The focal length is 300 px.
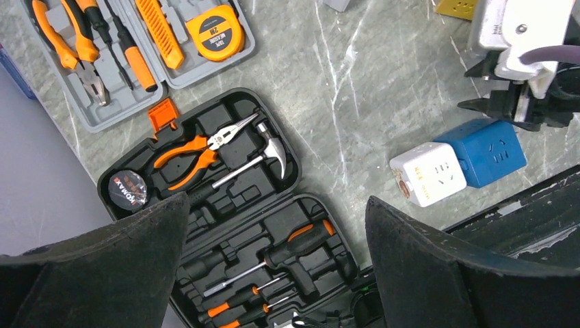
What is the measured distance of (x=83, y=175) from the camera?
1.446 feet

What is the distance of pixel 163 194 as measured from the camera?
1.265 ft

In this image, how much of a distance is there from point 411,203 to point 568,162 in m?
0.198

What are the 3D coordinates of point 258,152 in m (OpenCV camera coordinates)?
(-0.040, -0.018, 0.379)

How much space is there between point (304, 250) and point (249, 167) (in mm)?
126

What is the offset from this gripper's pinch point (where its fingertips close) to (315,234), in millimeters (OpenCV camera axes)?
(39, 68, 221)

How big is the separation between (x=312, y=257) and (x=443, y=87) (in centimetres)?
27.2

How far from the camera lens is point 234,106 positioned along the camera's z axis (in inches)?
14.95

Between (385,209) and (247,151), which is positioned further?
(247,151)

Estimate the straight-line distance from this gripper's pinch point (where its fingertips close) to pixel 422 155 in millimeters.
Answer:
233

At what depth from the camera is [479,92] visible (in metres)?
0.362

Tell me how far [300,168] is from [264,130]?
2.55 inches

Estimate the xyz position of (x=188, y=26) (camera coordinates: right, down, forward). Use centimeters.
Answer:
(-12.1, -16.6, 35.1)

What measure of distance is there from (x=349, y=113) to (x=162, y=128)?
23.7 centimetres

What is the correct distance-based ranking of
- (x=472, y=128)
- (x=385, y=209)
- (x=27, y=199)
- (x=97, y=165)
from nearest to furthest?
(x=385, y=209)
(x=472, y=128)
(x=27, y=199)
(x=97, y=165)

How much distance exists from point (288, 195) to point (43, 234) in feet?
0.986

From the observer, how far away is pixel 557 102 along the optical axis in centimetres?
22.7

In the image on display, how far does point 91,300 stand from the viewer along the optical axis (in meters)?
0.076

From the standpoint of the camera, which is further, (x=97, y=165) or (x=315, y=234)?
(x=97, y=165)

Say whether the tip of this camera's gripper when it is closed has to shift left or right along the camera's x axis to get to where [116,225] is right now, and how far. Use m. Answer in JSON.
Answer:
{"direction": "left", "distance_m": 0.053}

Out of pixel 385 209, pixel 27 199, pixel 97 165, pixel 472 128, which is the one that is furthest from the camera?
pixel 97 165

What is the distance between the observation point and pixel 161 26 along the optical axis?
0.354m

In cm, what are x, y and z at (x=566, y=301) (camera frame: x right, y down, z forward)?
(4.2, 2.0, 4.4)

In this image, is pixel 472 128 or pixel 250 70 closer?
pixel 472 128

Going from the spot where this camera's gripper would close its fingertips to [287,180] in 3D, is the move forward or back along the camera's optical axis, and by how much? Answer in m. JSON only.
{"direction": "forward", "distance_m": 0.234}

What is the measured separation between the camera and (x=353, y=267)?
0.386 metres

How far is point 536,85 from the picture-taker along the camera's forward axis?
21.3 centimetres
